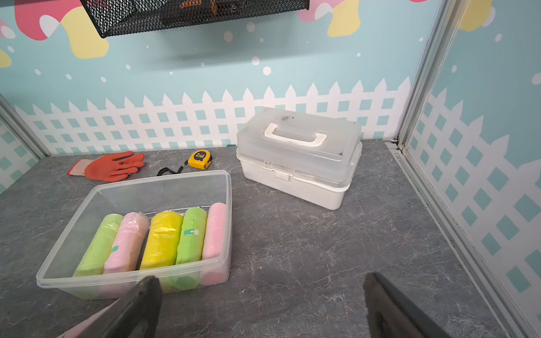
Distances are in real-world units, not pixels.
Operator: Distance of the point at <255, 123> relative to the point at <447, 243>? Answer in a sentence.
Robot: The distance from the point at <447, 243> to the point at <255, 123> is 46.4 centimeters.
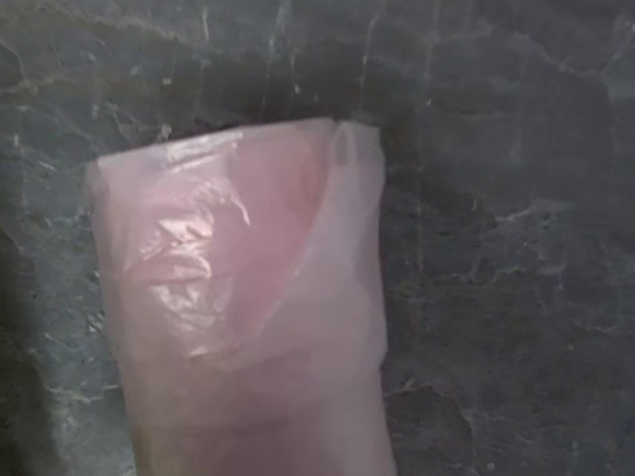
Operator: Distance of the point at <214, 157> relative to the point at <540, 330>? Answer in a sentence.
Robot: The distance from the point at <540, 330> to the point at <214, 157> is 9.9 centimeters.
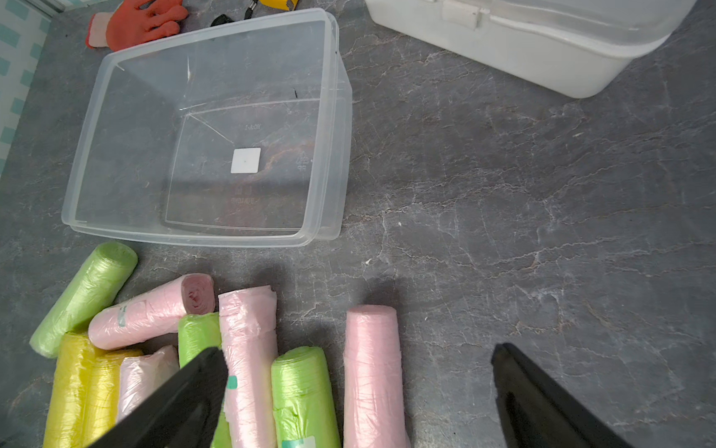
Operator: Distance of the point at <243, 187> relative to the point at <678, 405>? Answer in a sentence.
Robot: The distance from the point at <678, 405> to the point at <243, 187> is 43.2 centimeters.
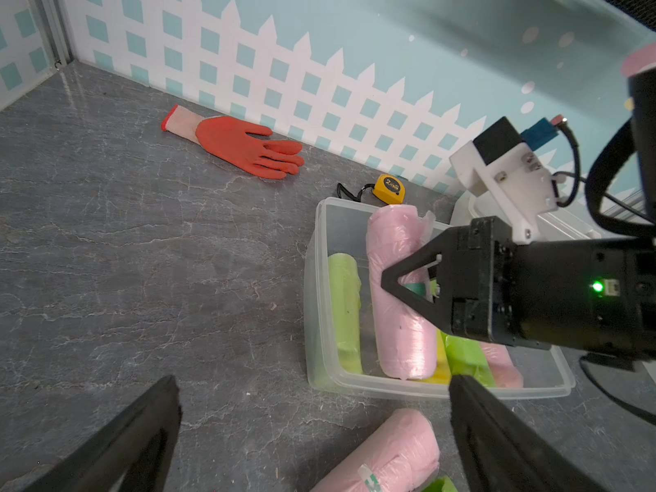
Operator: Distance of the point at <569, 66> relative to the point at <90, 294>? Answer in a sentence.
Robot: The distance from the point at <90, 294> to the point at <569, 66> is 75.9 centimeters.
